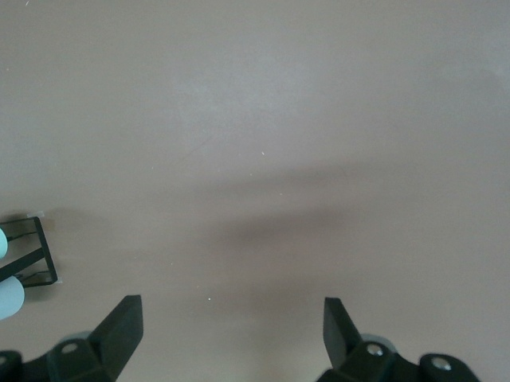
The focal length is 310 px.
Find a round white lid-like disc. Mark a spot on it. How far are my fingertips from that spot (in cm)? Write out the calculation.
Where the fingertips would meet: at (236, 304), depth ~ 16.4 cm
Round white lid-like disc: at (13, 305), depth ~ 49.5 cm
Forward = object depth - fingertip depth = 49.5 - 16.4 = 33.1 cm
Right of the fingertips ~ -38.4 cm
Down from the fingertips ~ 12.5 cm
Distance = sqrt(forward**2 + right**2 + down**2) = sqrt(33.1**2 + (-38.4)**2 + 12.5**2) = 52.2 cm
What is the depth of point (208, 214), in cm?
56.3
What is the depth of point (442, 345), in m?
0.616
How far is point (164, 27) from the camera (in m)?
0.503
